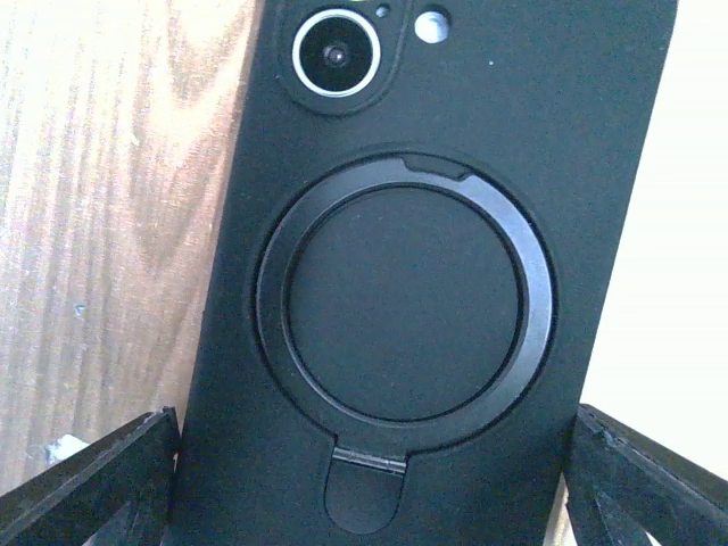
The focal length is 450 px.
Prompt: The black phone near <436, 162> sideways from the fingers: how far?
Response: That's 0.5in right.

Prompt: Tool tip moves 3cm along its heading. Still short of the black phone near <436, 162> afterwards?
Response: no

